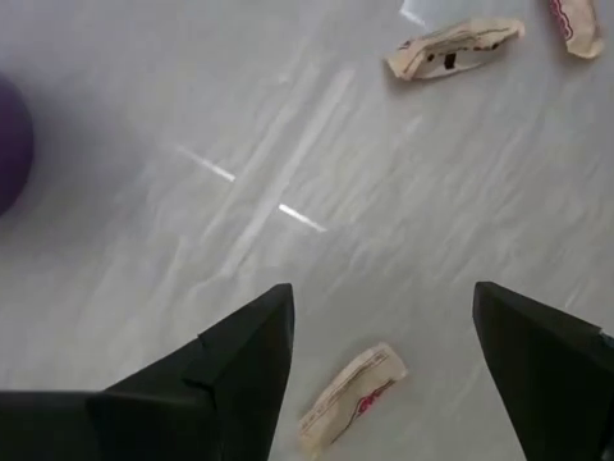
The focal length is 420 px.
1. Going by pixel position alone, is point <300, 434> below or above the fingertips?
below
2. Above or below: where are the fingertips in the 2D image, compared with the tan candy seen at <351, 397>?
above
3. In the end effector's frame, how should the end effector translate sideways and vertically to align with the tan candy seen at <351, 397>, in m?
left by 0.006 meters, down by 0.107 meters
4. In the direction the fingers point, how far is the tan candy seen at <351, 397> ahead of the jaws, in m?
around 0.088 meters
